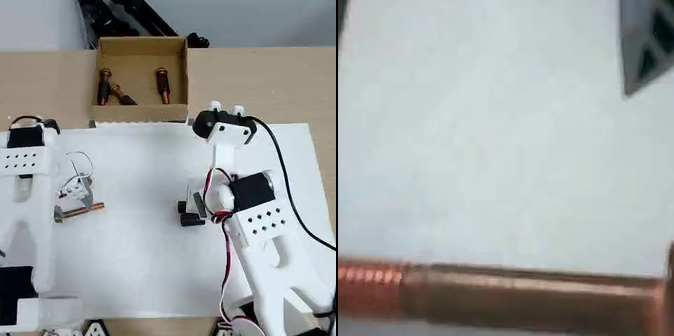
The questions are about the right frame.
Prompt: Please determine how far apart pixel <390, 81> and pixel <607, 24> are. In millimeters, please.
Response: 86 mm

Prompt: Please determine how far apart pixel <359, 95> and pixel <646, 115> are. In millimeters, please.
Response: 117 mm

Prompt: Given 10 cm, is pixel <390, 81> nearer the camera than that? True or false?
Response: false

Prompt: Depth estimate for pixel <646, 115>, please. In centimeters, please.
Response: 17.2 cm

